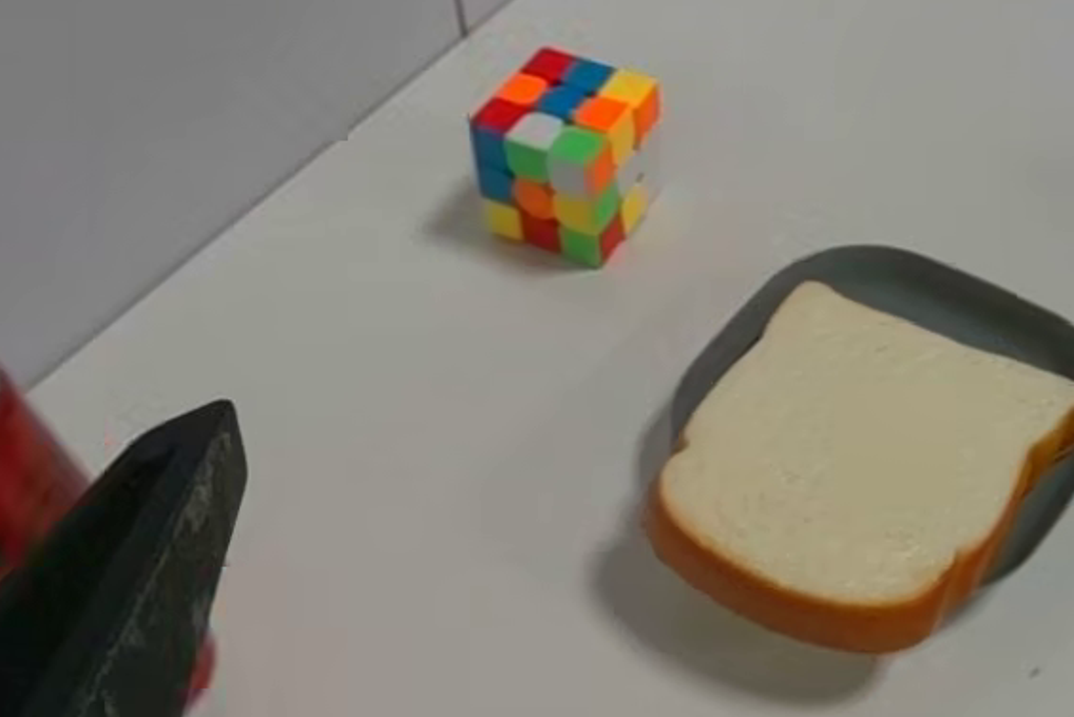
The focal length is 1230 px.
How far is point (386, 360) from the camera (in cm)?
48.3
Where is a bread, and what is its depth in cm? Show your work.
Location: (873, 438)
Edges: (729, 370), (992, 559)
Apparent size = √((992 - 729)² + (559 - 370)²) = 324 px
Real size ≈ 10.4 cm
Distance from the camera = focal length · real size / apparent size = 1230 · 10.4 / 324 = 39.5 cm
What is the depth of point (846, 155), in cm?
51.9
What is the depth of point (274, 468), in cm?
45.8
